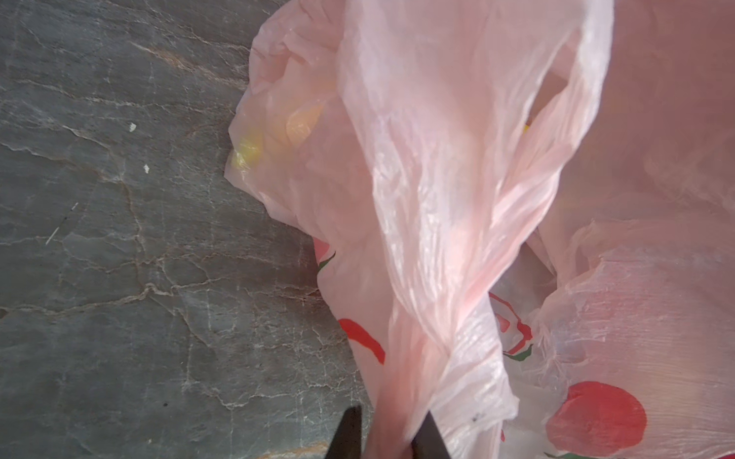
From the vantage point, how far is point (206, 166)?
23.7 centimetres

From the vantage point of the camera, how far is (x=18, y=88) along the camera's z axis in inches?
8.07

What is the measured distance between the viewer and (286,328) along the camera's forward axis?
21.9 cm

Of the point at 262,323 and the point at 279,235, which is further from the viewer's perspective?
the point at 279,235

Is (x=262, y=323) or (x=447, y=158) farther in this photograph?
(x=262, y=323)

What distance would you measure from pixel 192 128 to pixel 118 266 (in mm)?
102

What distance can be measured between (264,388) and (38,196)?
15.6 centimetres

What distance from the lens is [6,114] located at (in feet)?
0.646

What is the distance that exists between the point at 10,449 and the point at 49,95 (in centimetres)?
17.7

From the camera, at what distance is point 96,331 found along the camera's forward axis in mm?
177

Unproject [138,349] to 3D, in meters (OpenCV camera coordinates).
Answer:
(-0.119, 0.059, 0.182)

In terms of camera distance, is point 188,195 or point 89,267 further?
point 188,195

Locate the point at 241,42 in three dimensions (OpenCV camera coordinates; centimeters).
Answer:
(-10.7, -15.1, 29.5)

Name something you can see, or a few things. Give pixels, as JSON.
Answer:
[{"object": "small yellow fruit", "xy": [247, 152]}]

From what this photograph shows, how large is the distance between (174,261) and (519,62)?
0.207 metres

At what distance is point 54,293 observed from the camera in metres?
0.175

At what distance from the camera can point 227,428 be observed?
18.4cm

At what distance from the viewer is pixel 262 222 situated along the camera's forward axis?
0.240 metres
